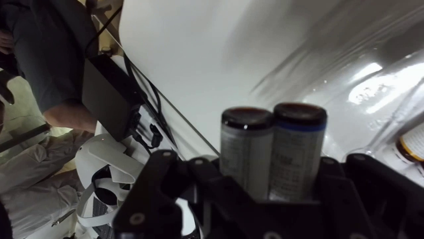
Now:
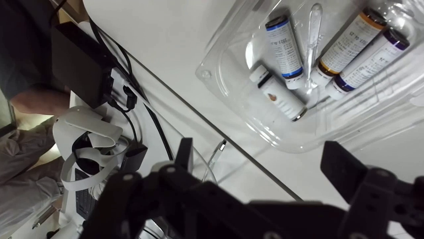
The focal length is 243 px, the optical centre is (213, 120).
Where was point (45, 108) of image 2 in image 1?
[74, 123]
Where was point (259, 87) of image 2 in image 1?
hidden
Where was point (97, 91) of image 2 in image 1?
[123, 126]
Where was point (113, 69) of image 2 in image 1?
[142, 106]
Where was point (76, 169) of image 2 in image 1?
[94, 197]
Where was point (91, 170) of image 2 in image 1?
[108, 200]
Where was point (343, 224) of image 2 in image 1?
on the gripper
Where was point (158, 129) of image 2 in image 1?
hidden
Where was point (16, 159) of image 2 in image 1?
[42, 165]
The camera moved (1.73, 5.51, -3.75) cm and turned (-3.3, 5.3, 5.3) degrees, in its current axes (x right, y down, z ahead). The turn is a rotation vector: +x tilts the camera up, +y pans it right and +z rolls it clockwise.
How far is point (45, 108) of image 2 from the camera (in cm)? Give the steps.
Same point in image 1: (74, 123)
Lens distortion: small
With the camera's turn undone = (74, 123) rotated by (3.3, -5.3, -5.3) degrees = (43, 123)
Disparity in y = 123 − 108 = 15 px
Pixels from centre = 123 − 120 = 3 px
Depth = (focal length × move down − pixels from centre × move ahead) ÷ disparity = (243 × 5.51 − 3 × (-3.75)) ÷ 15 = (1338.93 − (-11.25)) ÷ 15 = 1350.18 ÷ 15 = 90.0 cm
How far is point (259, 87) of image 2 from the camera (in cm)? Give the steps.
Same point in image 1: hidden, so can't triangulate
Depth by eye ≈ 31.8 cm
